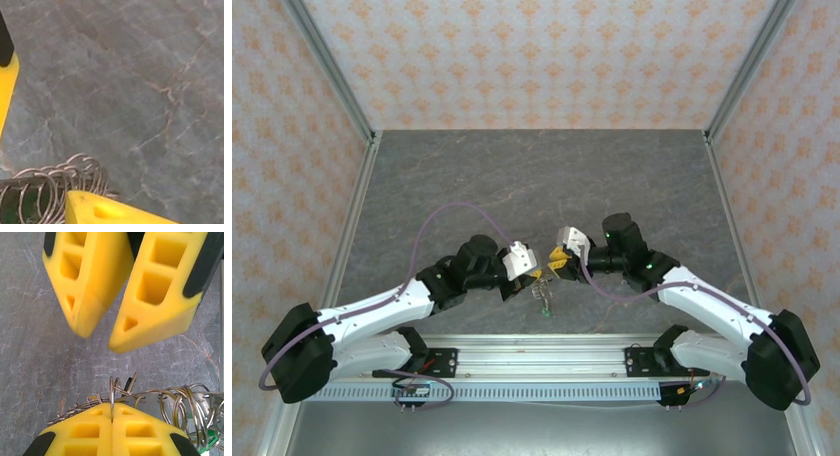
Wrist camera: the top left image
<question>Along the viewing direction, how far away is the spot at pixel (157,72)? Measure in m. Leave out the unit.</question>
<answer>0.330</answer>
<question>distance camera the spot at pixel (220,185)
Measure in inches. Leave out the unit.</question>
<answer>11.4</answer>
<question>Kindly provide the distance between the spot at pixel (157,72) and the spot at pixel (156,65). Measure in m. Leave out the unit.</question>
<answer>0.006</answer>
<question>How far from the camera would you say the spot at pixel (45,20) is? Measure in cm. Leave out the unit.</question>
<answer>34.4</answer>
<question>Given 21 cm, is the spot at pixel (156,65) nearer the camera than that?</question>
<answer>No.</answer>
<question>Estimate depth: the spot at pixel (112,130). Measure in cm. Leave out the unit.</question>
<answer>30.0</answer>
